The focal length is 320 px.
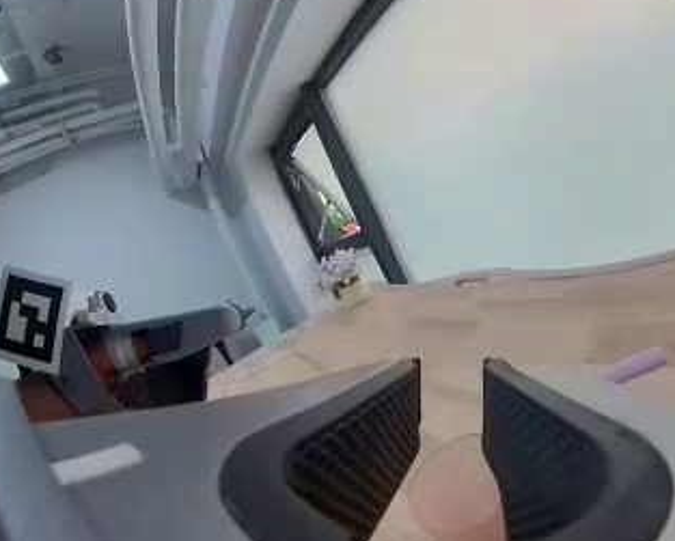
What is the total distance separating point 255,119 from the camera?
1868 millimetres

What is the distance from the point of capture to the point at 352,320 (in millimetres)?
1030

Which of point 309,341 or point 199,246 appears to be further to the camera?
point 199,246

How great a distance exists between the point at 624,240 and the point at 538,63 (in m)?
0.59

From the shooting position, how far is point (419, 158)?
1.27m

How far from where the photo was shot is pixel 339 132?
66.23 inches

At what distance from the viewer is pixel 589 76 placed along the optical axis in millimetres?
551

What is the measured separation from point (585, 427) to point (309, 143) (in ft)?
7.47

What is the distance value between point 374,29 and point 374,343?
47.86 inches

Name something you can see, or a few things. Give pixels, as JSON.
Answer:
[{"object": "cup", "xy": [456, 496]}, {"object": "lilac straw", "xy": [637, 363]}]

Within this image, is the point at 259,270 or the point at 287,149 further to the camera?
the point at 259,270

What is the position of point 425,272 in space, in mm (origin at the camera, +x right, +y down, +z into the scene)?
(441, 19, 1632)

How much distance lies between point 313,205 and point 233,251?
953 millimetres

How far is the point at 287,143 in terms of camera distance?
222.2cm

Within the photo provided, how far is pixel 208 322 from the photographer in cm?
28.0

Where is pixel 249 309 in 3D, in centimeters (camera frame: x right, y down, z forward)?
(-75.9, 33.6, 296.6)

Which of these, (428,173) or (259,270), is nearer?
(428,173)

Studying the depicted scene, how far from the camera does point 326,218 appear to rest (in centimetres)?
258.0
